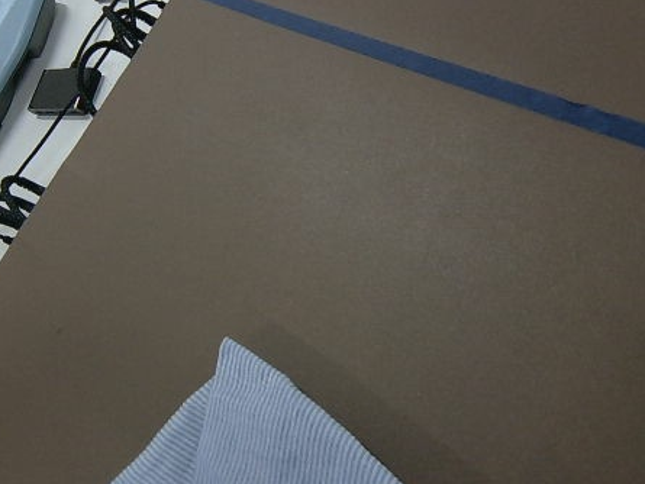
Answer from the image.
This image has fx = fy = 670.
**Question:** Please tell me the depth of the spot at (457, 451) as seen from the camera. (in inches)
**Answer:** ~10.1 in

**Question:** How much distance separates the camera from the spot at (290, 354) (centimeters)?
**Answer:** ~30.2 cm

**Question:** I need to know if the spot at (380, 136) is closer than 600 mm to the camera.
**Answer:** yes

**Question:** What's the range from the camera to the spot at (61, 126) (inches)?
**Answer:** ~23.8 in

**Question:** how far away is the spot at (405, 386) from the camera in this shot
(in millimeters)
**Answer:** ~274 mm

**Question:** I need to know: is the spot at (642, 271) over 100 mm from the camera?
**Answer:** yes

